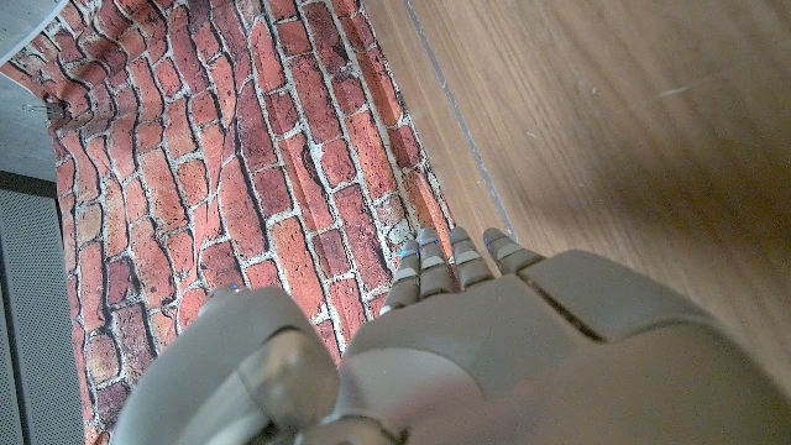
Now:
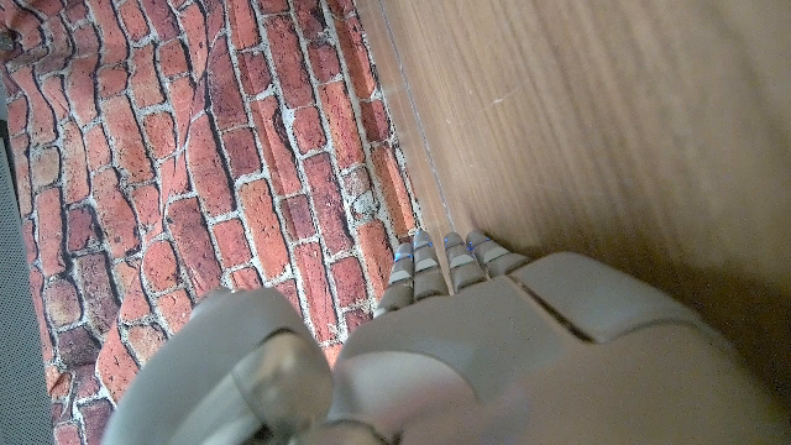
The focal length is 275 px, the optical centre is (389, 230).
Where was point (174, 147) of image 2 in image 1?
[207, 193]
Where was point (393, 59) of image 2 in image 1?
[431, 79]
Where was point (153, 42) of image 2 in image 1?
[186, 96]
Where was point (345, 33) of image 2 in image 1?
[367, 65]
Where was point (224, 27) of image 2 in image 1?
[251, 73]
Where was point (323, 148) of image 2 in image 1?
[353, 180]
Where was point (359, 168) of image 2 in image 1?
[391, 197]
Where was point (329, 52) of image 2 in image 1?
[353, 85]
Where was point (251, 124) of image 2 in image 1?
[280, 162]
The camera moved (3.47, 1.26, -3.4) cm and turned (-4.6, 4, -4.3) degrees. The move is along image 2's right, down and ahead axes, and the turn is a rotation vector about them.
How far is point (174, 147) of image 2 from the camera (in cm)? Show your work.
In image 1: (207, 193)
Lens distortion: small
Without the rotation = (207, 193) rotated by (4.6, -4, 4.3) degrees = (179, 152)
Disparity in x = 179 - 174 = 5 px, too small to triangulate
Estimated depth ≈ 60.6 cm
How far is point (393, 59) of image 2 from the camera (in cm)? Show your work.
In image 1: (431, 79)
Lens distortion: small, but non-square pixels can throw off triangulation
Estimated depth ≈ 34.8 cm
